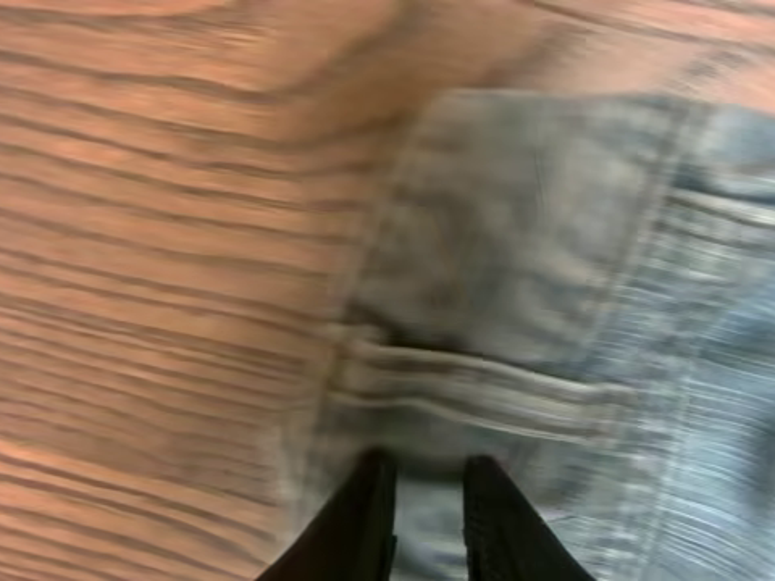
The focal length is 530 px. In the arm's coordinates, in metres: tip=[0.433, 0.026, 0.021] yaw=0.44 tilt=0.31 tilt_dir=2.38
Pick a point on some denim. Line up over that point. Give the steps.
Denim: at (641, 317)
Where the gripper would land: (443, 415)
Error right in the image ~ 0.043 m
Error up in the image ~ 0.025 m
Image right, in the arm's axes = (cos(yaw), sin(yaw)) = (cos(0.44), sin(0.44)) = (0.905, 0.426)
Image up, in the arm's axes = (-sin(yaw), cos(yaw)) = (-0.426, 0.905)
Move = error right * image right + error up * image up = 0.043 * (0.905, 0.426) + 0.025 * (-0.426, 0.905) = (0.028, 0.041) m
New position = tip + move = (0.433, 0.026) + (0.028, 0.041) = (0.461, 0.067) m
Distance to move = sqrt(0.028**2 + 0.041**2) = 0.050 m
Lined up before moving (within 0.02 m)? 0.050 >= 0.02, so no
